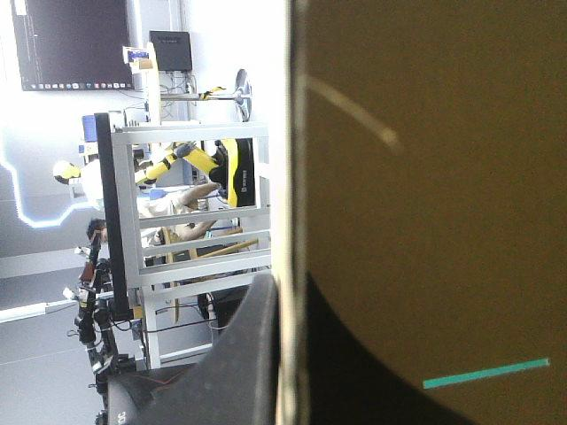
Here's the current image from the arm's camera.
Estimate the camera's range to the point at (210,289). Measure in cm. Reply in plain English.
Judging by eye, the point at (210,289) is 256 centimeters from the camera.
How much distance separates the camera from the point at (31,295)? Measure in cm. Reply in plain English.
The range from the camera to the point at (31,295) is 454 centimeters.
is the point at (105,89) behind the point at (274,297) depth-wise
yes
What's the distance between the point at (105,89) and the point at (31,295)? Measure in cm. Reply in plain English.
A straight line from the point at (105,89) to the point at (31,295) would be 259 centimeters long.
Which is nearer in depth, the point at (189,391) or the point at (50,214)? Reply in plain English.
Comparing the point at (189,391) and the point at (50,214), the smaller distance from the camera belongs to the point at (189,391).
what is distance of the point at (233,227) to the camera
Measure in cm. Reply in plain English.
The distance from the camera to the point at (233,227) is 539 centimeters.
